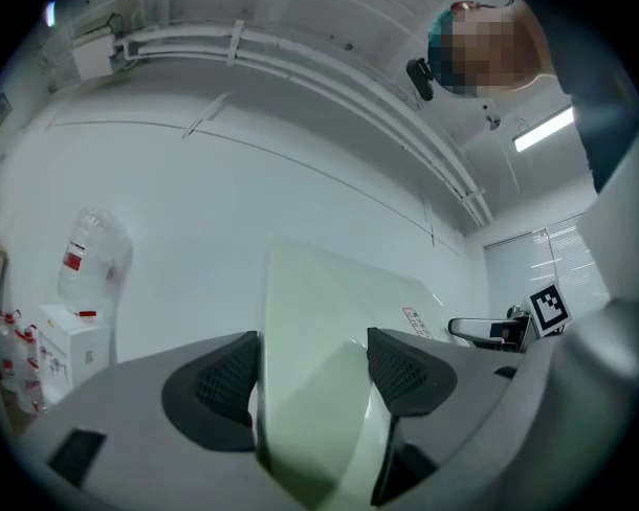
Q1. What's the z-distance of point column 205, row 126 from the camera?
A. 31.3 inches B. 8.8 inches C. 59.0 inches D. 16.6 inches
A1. A

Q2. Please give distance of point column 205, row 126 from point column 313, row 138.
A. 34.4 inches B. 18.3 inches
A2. A

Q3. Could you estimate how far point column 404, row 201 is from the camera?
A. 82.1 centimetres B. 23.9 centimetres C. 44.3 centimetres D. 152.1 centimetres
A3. D

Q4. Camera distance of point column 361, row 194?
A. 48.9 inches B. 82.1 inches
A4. A

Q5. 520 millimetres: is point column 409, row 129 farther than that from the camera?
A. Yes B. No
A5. A

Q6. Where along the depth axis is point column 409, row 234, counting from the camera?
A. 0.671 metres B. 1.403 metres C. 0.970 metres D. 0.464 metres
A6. B

